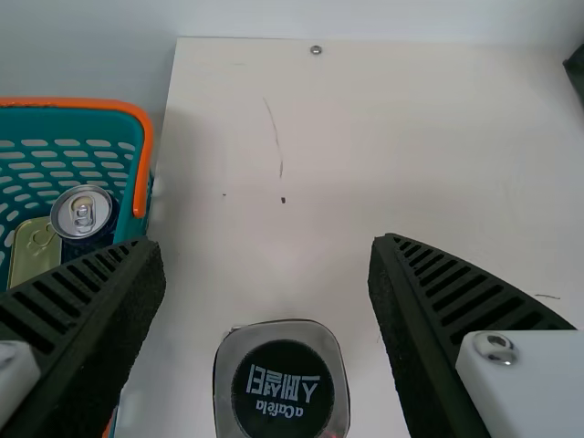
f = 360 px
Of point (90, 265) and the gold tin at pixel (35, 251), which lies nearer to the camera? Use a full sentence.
Between point (90, 265) and the gold tin at pixel (35, 251), the lens is nearest to point (90, 265).
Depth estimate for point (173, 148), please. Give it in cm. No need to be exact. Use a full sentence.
The distance between the lens and point (173, 148) is 37 centimetres.
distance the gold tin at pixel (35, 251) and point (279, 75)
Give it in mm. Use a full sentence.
Between the gold tin at pixel (35, 251) and point (279, 75), the distance is 353 millimetres.
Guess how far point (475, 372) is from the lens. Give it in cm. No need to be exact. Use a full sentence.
Point (475, 372) lies at roughly 6 centimetres from the camera.
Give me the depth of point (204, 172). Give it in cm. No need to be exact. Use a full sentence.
In this image, the depth of point (204, 172) is roughly 36 centimetres.
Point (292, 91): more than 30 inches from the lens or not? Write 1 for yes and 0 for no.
0
